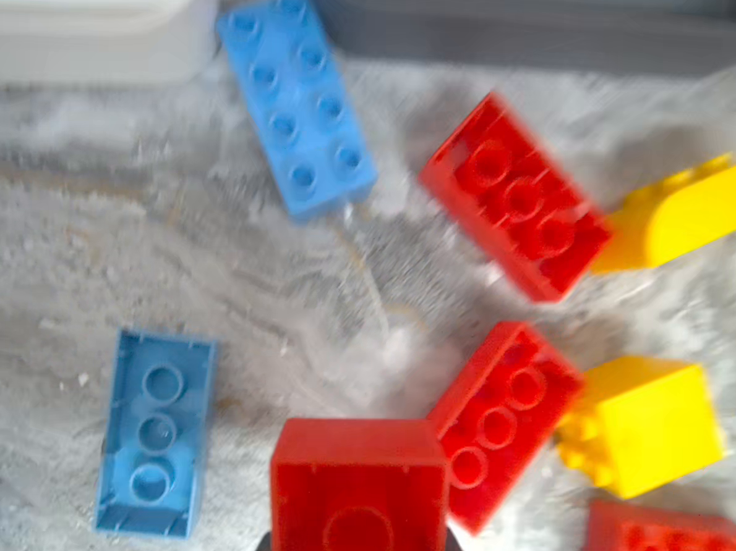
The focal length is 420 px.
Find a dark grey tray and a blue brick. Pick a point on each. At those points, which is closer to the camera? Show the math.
Dark grey tray: pixel (677, 4), depth ≈ 16.7 cm
Blue brick: pixel (273, 34), depth ≈ 13.5 cm
Depths: 13.5 < 16.7
Answer: blue brick
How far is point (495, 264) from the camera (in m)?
0.160
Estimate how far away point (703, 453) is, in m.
0.139
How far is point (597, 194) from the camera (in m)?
0.167
